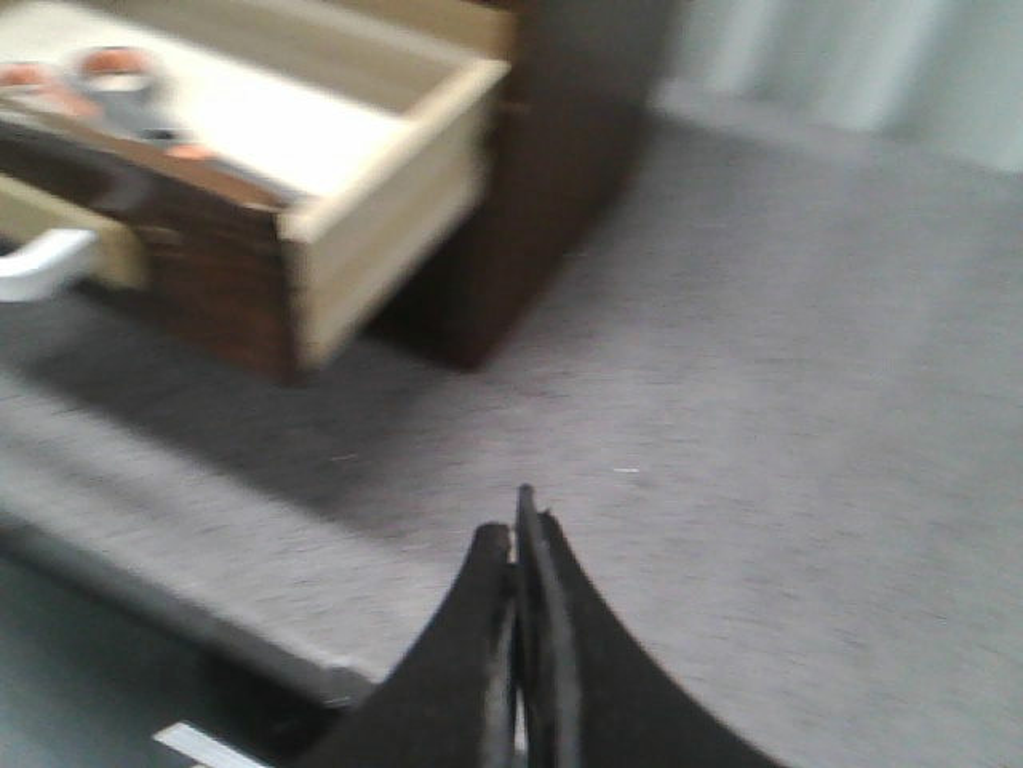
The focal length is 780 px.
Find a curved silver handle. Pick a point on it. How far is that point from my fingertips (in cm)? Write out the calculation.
Where the fingertips would meet: pixel (526, 581), depth ≈ 11.7 cm
Curved silver handle: pixel (58, 256), depth ≈ 26.3 cm
Forward = object depth - fingertip depth = 26.3 - 11.7 = 14.6 cm
Right of the fingertips ≈ -15.2 cm
Down from the fingertips ≈ -6.8 cm
Distance = sqrt(forward^2 + right^2 + down^2) = sqrt(14.6^2 + (-15.2)^2 + (-6.8)^2) = 22.1 cm
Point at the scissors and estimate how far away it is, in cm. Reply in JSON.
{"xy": [112, 87], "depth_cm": 39.2}
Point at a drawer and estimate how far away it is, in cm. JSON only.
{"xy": [354, 103], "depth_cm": 40.6}
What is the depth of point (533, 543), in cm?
10.3
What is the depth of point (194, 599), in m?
0.34
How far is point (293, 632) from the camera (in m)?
0.33
